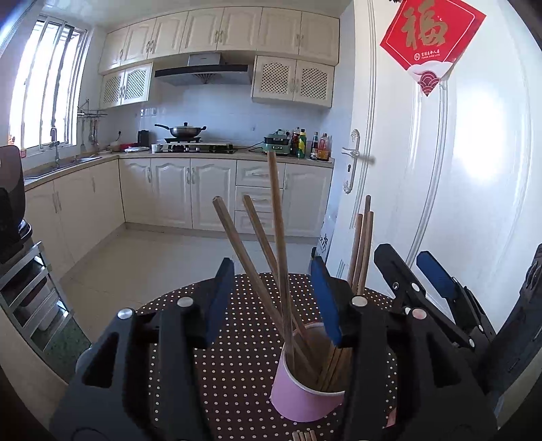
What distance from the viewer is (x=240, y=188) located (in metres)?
1.733

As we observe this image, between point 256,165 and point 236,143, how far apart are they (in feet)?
1.920

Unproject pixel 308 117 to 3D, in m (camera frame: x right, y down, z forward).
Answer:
(0.362, -0.960, 2.007)

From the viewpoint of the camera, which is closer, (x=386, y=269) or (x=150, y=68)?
(x=386, y=269)

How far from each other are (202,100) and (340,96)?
4.511ft

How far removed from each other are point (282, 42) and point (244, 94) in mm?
682

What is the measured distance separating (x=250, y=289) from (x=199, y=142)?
1.753m

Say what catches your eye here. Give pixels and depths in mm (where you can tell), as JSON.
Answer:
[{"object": "pink paper cup", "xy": [305, 397]}, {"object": "round table", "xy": [236, 339], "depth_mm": 255}]

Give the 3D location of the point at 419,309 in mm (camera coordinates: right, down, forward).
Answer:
(66, 45, 70)

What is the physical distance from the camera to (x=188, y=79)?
163.9cm

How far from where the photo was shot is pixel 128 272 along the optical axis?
1225 millimetres

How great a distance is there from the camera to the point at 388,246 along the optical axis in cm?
14.1

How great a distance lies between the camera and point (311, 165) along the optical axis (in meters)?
1.688

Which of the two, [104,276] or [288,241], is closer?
[104,276]

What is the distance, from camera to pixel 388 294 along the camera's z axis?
52.2 centimetres

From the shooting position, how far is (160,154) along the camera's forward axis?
158.8 centimetres

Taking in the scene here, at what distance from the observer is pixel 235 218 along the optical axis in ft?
6.012

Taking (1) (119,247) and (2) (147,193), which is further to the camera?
(2) (147,193)
